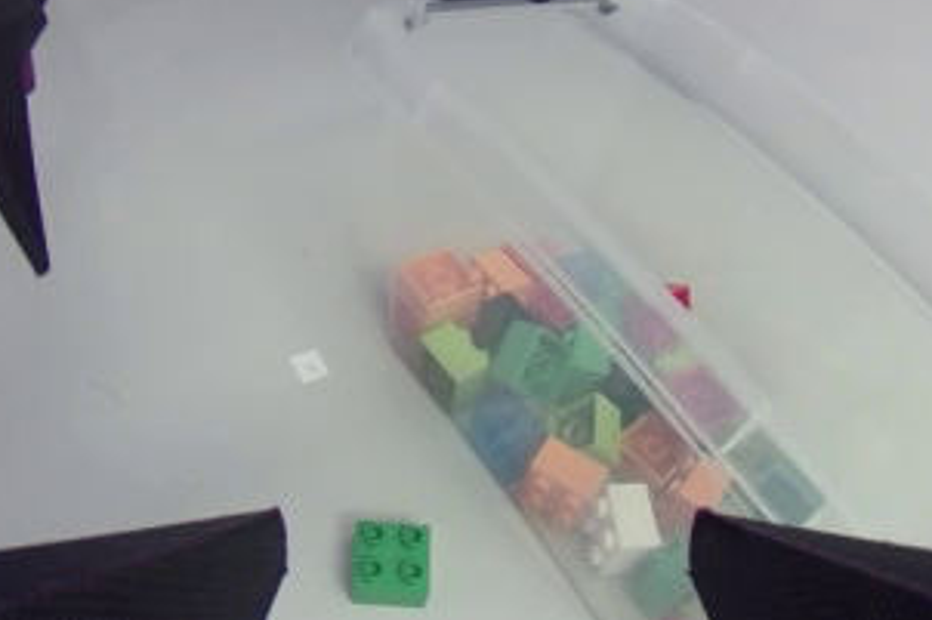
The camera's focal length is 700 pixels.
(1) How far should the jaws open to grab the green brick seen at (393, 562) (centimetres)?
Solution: Approx. 3.4 centimetres
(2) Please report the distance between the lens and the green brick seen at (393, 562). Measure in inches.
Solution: Approx. 10.8 inches
